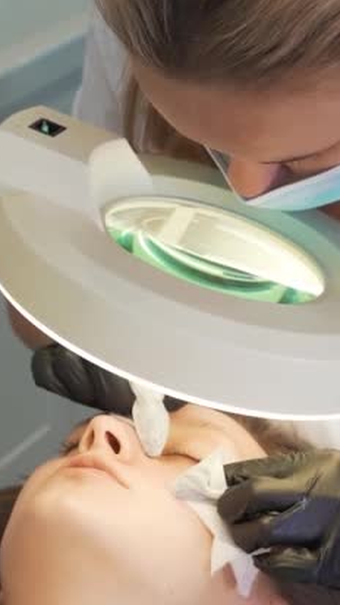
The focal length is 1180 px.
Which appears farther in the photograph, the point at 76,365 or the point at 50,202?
the point at 76,365

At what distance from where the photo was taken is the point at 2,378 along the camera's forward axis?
2.27 metres

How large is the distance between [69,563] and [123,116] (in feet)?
1.63

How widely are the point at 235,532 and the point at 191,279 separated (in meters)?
0.46

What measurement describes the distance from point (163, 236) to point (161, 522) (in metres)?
0.51

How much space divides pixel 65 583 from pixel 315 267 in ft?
1.87

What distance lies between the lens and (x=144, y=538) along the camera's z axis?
1.31 metres

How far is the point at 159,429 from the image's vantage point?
128 centimetres

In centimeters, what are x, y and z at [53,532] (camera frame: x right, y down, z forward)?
(-13, 26, 132)

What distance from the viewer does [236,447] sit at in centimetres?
143

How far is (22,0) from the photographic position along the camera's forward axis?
2.33 meters

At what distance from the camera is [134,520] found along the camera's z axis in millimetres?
1318

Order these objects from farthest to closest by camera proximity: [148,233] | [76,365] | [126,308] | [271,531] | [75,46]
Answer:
[75,46] > [76,365] > [271,531] > [148,233] > [126,308]

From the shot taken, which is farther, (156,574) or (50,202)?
(156,574)

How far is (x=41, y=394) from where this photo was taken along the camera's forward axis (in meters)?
2.42

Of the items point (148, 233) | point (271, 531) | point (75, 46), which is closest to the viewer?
point (148, 233)

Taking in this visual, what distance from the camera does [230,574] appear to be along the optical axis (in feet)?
4.36

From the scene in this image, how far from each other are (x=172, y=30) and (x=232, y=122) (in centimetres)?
9

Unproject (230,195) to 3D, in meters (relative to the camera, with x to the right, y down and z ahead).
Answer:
(0.05, -0.09, 0.97)

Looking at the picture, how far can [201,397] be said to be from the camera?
0.75 meters

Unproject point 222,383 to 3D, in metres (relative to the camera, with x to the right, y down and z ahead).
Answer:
(0.03, 0.05, 0.75)

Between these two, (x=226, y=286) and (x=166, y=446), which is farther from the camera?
(x=166, y=446)

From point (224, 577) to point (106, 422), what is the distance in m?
0.23
